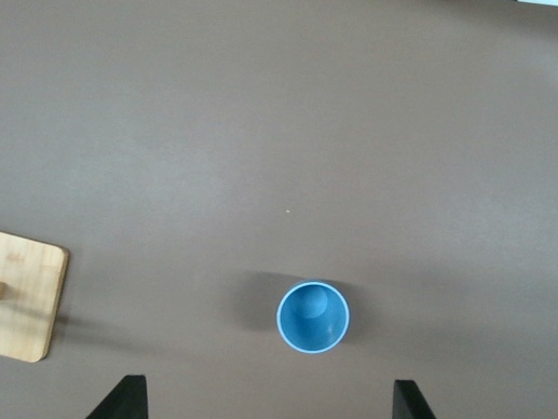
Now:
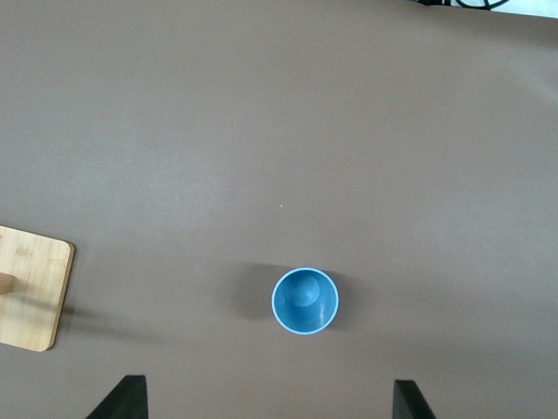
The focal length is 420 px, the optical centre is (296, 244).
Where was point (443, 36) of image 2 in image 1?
[465, 28]
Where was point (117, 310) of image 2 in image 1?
[113, 319]
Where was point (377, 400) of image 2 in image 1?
[386, 416]
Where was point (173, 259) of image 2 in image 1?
[172, 267]
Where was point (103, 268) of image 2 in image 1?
[98, 275]
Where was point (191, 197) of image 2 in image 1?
[192, 200]
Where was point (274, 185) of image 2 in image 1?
[281, 188]
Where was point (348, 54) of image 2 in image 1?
[361, 48]
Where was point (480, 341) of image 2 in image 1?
[497, 357]
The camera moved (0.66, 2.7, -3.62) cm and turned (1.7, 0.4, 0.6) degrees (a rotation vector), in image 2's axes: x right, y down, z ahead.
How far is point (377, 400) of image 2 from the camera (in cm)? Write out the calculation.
In image 1: (386, 416)
Lens distortion: small
Corrected for the turn = (386, 416) rotated by (-1.7, -0.4, -0.6) degrees = (386, 430)
Shift in y = 430 - 400 = 30 px
Pixels from centre = 430 - 244 = 186 px
Depth = (focal length * move down - pixels from centre * move ahead) / shift = (420 * 2.7 - 186 * (-3.62)) / 30 = (1134 - (-673.32)) / 30 = 1807.32 / 30 = 60.2 cm
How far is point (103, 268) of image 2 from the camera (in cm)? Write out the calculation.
In image 1: (98, 275)
Lens distortion: small
Corrected for the turn = (98, 275) rotated by (-1.7, -0.4, -0.6) degrees = (94, 290)
Shift in y = 290 - 268 = 22 px
Pixels from centre = 290 - 244 = 46 px
Depth = (focal length * move down - pixels from centre * move ahead) / shift = (420 * 2.7 - 46 * (-3.62)) / 22 = (1134 - (-166.52)) / 22 = 1300.52 / 22 = 59.1 cm
